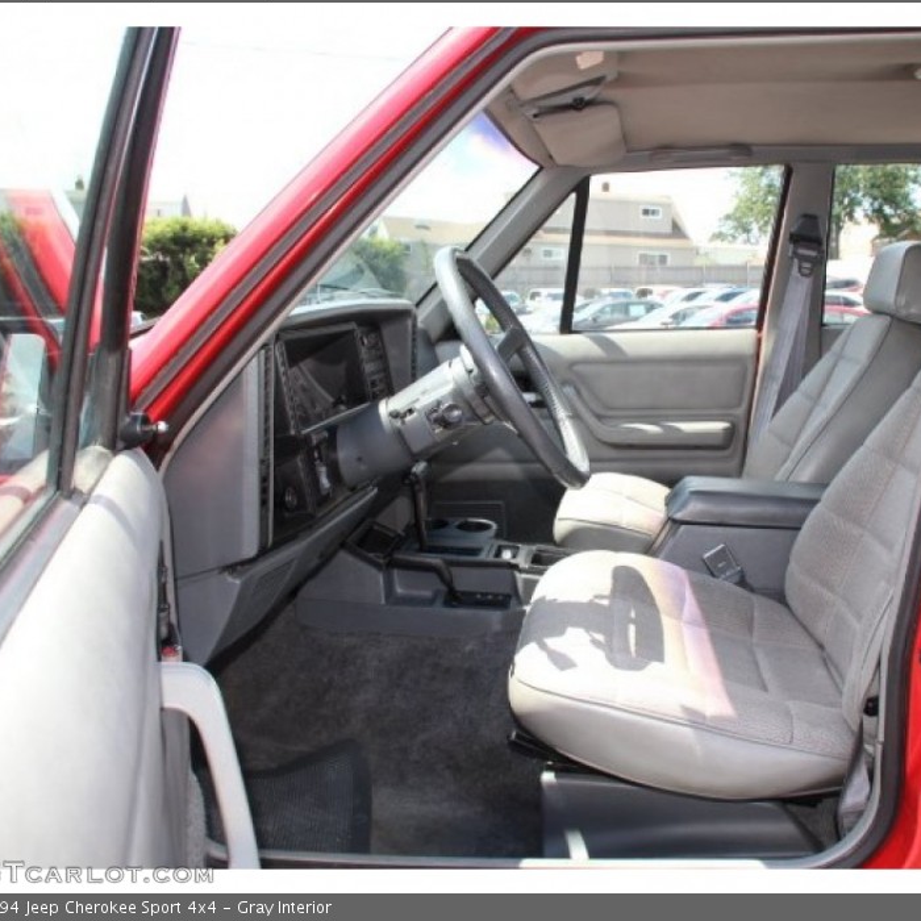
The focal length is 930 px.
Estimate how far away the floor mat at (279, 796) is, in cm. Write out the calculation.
Edge pixels: (204, 797), (371, 797)
True size: about 34.4 cm
Apparent size = 371 - 204 = 167 px
Distance = focal length * true size / apparent size = 930 * 34.4 / 167 = 191.6 cm
